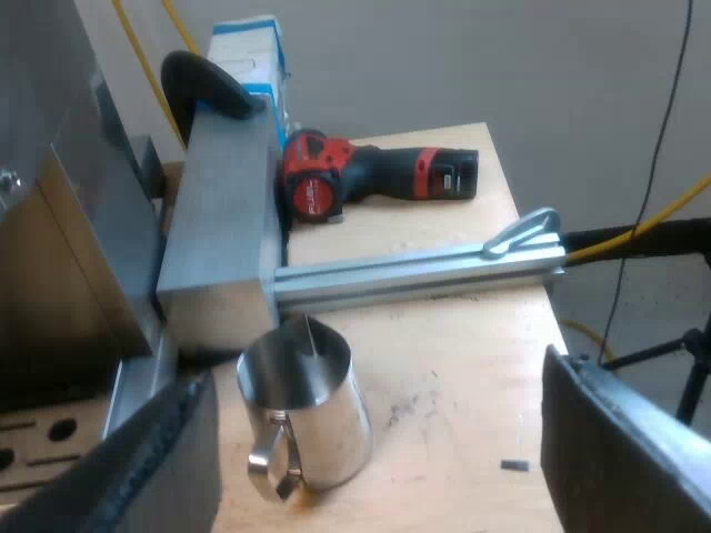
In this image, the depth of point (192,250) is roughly 53.0 cm.
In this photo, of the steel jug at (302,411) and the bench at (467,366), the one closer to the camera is the steel jug.
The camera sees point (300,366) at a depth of 46.7 cm.
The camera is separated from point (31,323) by 46.4 cm.
